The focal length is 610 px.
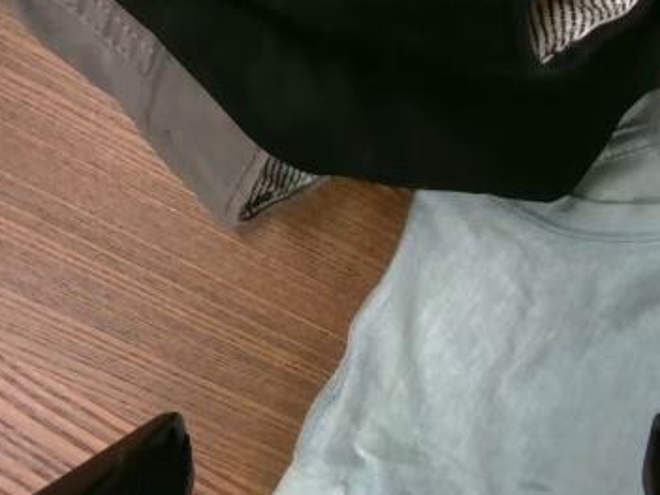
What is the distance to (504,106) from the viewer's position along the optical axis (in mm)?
141

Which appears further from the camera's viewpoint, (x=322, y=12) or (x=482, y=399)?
(x=482, y=399)

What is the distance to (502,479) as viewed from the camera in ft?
0.753

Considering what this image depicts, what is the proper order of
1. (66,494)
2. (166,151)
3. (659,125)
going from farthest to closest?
(659,125) → (166,151) → (66,494)

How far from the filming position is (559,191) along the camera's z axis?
0.553 feet

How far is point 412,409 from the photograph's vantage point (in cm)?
22.9

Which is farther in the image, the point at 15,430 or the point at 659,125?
the point at 15,430

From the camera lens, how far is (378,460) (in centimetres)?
23.2

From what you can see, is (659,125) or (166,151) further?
(659,125)

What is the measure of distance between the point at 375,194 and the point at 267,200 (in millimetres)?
48

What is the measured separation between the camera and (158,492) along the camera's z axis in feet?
0.295

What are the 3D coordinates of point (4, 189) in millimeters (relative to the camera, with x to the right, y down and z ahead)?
(-112, -21, 231)

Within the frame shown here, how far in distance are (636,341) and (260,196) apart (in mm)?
151

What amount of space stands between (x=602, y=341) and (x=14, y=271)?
21.6 cm

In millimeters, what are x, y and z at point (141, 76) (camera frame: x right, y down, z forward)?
(-50, -46, 171)

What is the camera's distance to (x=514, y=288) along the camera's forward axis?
0.730 ft

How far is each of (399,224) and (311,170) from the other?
0.073 meters

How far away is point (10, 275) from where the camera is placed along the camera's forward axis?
234mm

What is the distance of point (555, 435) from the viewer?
0.744ft

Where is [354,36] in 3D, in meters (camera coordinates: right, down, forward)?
(0.005, -0.044, 0.127)

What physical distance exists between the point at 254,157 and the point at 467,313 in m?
0.105

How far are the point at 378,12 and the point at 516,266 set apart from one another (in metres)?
0.136

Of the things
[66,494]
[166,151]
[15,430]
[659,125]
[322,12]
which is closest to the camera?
[66,494]
